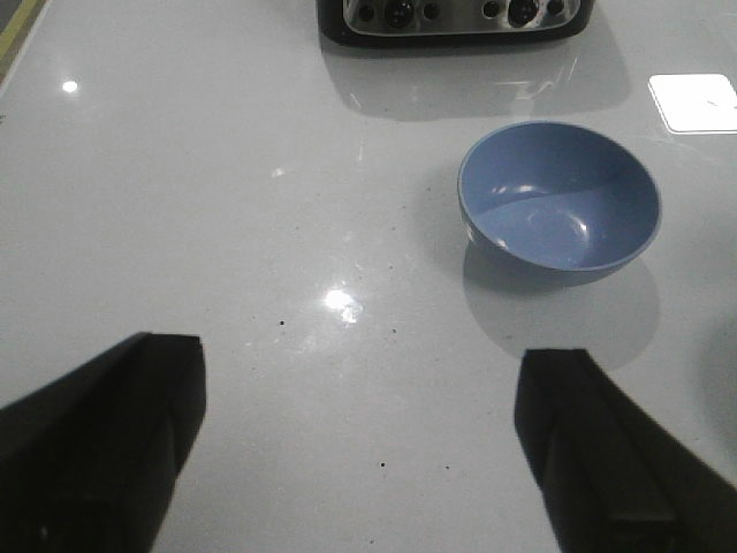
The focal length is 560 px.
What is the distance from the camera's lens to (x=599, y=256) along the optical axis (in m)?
0.40

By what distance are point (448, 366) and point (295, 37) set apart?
39.0 centimetres

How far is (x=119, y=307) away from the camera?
0.40 meters

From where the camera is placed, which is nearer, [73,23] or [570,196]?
[570,196]

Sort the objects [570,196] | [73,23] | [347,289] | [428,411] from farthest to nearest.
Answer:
1. [73,23]
2. [570,196]
3. [347,289]
4. [428,411]

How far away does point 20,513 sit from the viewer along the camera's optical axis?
0.217 ft

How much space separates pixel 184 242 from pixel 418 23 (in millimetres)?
297

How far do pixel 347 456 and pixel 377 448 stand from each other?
1.9 cm

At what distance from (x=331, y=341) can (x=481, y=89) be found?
0.963 feet

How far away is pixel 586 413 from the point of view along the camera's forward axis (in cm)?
8.8

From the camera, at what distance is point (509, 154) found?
43.4 cm

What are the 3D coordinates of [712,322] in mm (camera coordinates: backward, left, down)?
(-388, -234, 48)

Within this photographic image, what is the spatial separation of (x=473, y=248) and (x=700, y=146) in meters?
0.23

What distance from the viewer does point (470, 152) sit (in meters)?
0.41

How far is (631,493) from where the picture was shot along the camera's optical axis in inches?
2.85

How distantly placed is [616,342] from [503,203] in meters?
0.13

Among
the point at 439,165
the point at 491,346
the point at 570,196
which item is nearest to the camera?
the point at 491,346

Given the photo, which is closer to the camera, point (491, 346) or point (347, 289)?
point (491, 346)

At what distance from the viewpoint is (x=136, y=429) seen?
8.3 cm

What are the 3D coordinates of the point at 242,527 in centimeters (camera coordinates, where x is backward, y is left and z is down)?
(-31.9, 7.1, 15.5)

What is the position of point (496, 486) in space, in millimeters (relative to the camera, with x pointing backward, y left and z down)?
(-329, -74, 136)

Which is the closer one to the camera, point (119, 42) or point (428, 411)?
point (428, 411)

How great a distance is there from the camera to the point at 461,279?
412mm
